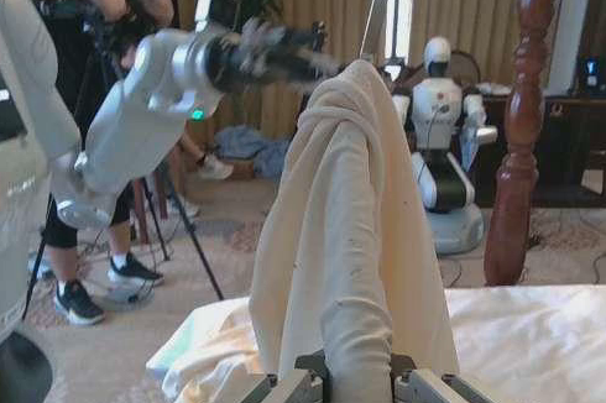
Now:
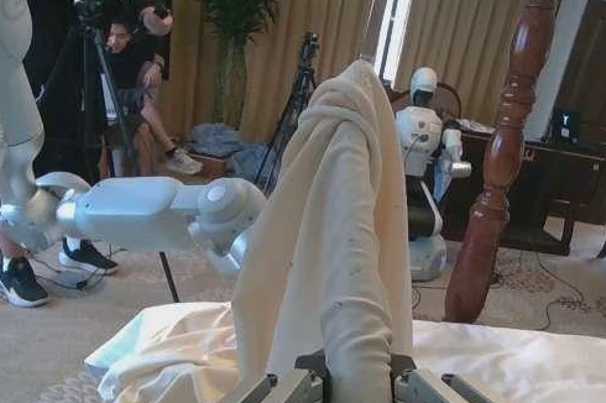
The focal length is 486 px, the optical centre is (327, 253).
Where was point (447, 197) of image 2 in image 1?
[476, 164]
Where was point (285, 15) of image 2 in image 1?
[289, 8]
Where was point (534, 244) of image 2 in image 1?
[574, 200]
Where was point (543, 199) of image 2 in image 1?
[577, 153]
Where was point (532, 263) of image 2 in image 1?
[573, 220]
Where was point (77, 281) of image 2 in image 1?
[128, 295]
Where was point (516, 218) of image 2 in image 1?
[550, 176]
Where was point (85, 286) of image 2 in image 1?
[136, 299]
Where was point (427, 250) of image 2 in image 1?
[462, 221]
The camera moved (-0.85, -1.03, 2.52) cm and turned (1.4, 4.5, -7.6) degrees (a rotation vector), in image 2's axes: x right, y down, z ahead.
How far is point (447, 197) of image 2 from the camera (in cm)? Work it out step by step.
Match in image 1: (476, 164)
Lens distortion: small
Corrected for the turn = (476, 164) rotated by (-1.4, -4.5, 7.6) degrees = (444, 195)
Parallax in x = 444 − 447 = -3 px, too small to triangulate
Depth ≈ 342.4 cm
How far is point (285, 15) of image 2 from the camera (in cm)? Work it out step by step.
Match in image 1: (289, 8)
Lens distortion: small
Corrected for the turn = (289, 8) rotated by (-1.4, -4.5, 7.6) degrees = (283, 16)
Parallax in x = 283 − 285 = -2 px, too small to triangulate
Depth ≈ 474.0 cm
